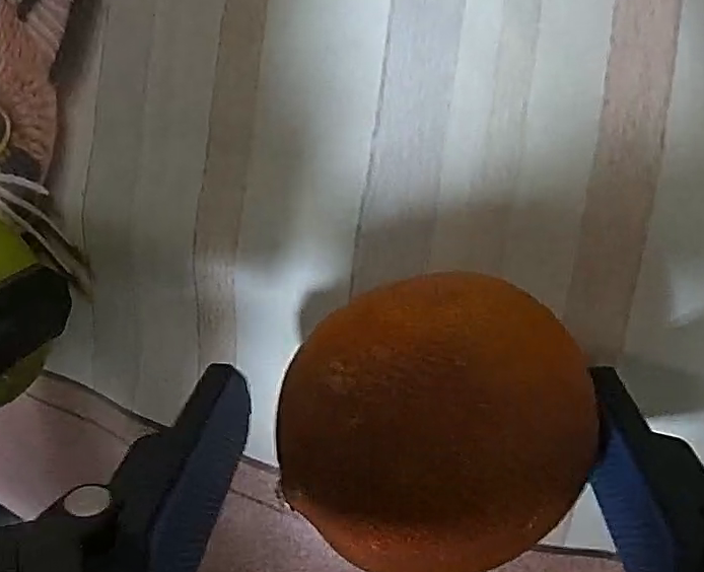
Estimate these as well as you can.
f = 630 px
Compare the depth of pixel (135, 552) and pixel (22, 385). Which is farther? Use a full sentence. Between pixel (135, 552) and pixel (22, 385), the more distant from the lens is pixel (22, 385).
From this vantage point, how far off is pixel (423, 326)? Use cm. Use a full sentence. In this image, the depth of pixel (423, 326) is roughly 9.3 cm.
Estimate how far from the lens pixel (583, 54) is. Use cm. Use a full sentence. Pixel (583, 54) sits 10.6 cm from the camera.
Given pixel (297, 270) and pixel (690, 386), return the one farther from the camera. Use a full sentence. Of pixel (297, 270) and pixel (690, 386), the more remote from the camera is pixel (297, 270).
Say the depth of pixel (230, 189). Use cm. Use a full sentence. In camera coordinates, pixel (230, 189) has a depth of 14.0 cm.
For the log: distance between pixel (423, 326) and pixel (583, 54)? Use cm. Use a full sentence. The distance of pixel (423, 326) from pixel (583, 54) is about 6.0 cm.
